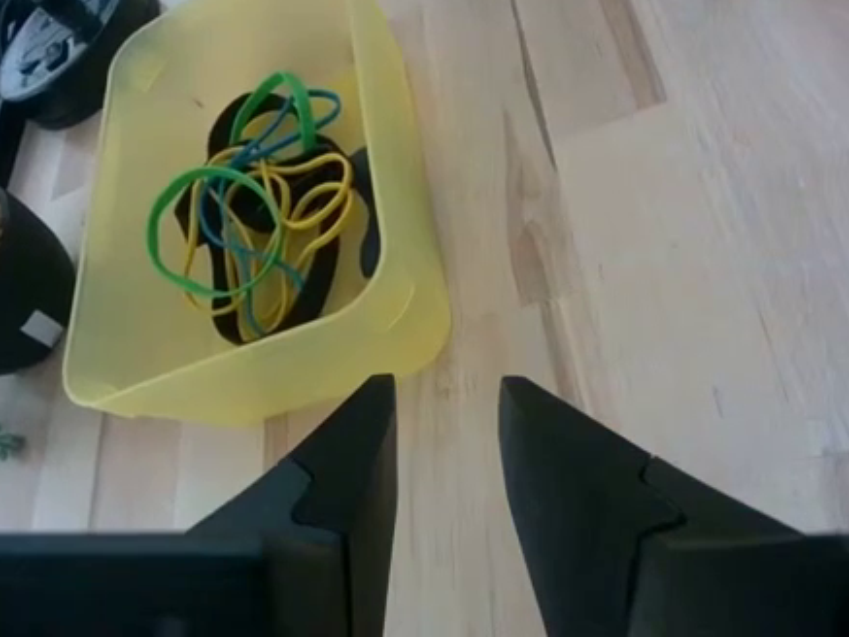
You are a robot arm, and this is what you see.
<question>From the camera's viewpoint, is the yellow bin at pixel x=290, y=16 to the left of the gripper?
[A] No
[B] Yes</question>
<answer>B</answer>
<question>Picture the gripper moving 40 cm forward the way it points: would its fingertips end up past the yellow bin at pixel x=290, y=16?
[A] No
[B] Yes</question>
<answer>B</answer>
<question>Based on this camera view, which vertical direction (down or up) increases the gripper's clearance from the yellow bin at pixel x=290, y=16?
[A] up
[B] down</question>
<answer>B</answer>
